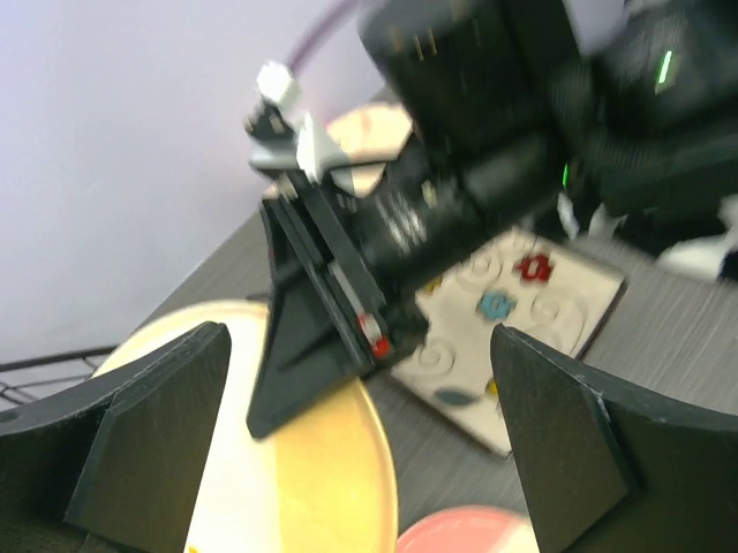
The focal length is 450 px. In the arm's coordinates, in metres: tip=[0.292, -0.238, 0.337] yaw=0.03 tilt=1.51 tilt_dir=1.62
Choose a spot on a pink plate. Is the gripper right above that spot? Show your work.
Pink plate: at (465, 529)
Spot straight below the gripper: (481, 503)
Gap right in the image ~ -0.017 m
Gap up in the image ~ -0.021 m
Image right, in the arm's axes = (cos(yaw), sin(yaw)) = (cos(0.03), sin(0.03)) = (1.000, 0.030)
Image up, in the arm's axes = (-sin(yaw), cos(yaw)) = (-0.030, 1.000)
Move = gap right * image right + gap up * image up = -0.017 * (1.000, 0.030) + (-0.021) * (-0.030, 1.000) = (-0.016, -0.022) m
Target = tip + move = (0.292, -0.238) + (-0.016, -0.022) = (0.276, -0.260) m
Distance to move = sqrt((-0.016)**2 + (-0.022)**2) = 0.027 m
Lined up (within 0.02 m)? 0.027 >= 0.02, so no
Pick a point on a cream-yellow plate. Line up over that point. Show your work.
Cream-yellow plate: at (314, 489)
Spot straight below the gripper: (481, 503)
Gap right in the image ~ -0.060 m
Gap up in the image ~ -0.024 m, after correcting for the viewing angle (in raw pixels, the point is above the landing spot)
Image right, in the arm's axes = (cos(yaw), sin(yaw)) = (cos(0.03), sin(0.03)) = (1.000, 0.030)
Image up, in the arm's axes = (-sin(yaw), cos(yaw)) = (-0.030, 1.000)
Move = gap right * image right + gap up * image up = -0.060 * (1.000, 0.030) + (-0.024) * (-0.030, 1.000) = (-0.059, -0.026) m
Target = tip + move = (0.292, -0.238) + (-0.059, -0.026) = (0.233, -0.264) m
Distance to move = sqrt((-0.059)**2 + (-0.026)**2) = 0.064 m
Lined up before the move (within 0.02 m)? 0.064 >= 0.02, so no
